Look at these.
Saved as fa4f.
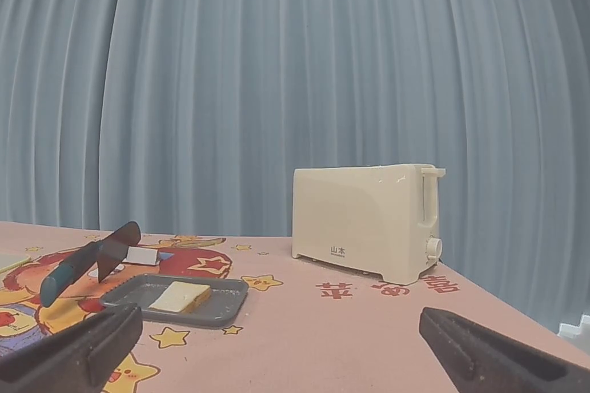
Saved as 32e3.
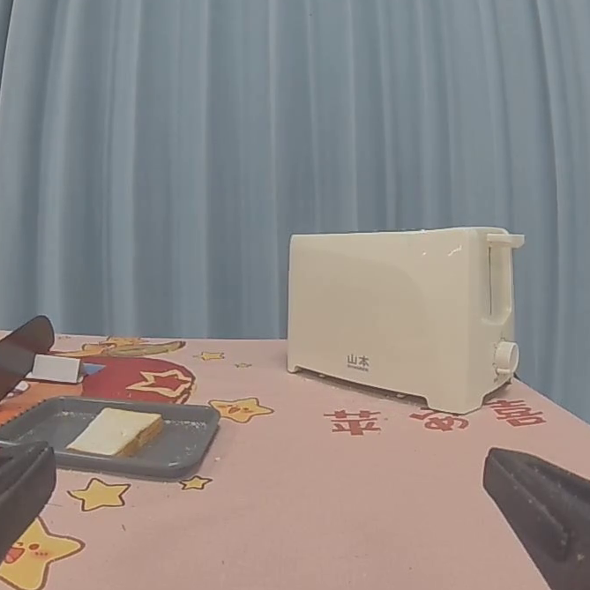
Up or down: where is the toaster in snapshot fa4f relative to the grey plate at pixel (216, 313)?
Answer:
up
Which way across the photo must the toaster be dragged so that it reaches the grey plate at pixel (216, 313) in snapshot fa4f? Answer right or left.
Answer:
left
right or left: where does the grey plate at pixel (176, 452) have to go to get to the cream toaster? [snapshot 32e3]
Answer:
right
